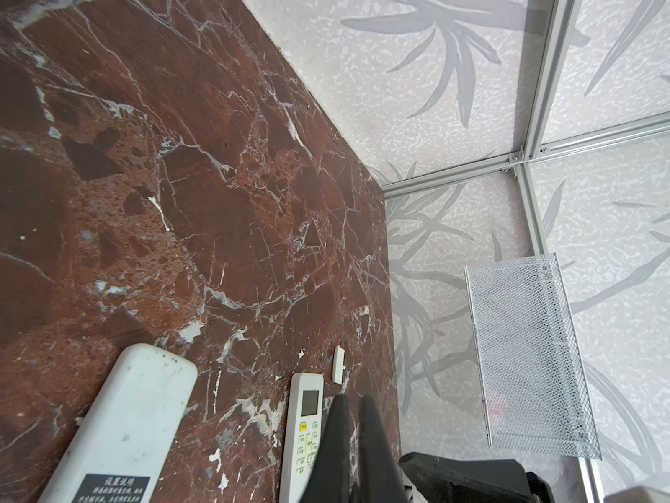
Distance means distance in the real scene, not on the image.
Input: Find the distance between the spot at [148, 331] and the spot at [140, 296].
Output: 24 millimeters.
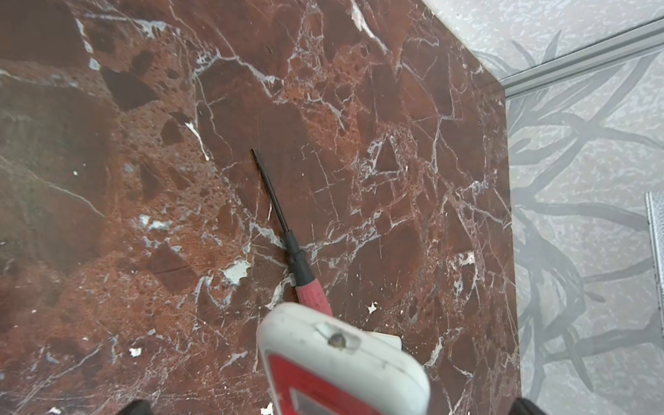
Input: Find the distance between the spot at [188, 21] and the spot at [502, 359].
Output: 598 millimeters.
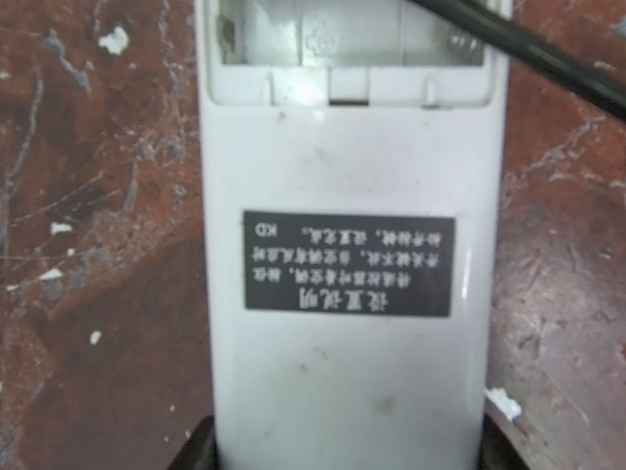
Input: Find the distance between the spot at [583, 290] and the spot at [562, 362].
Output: 16 millimeters.
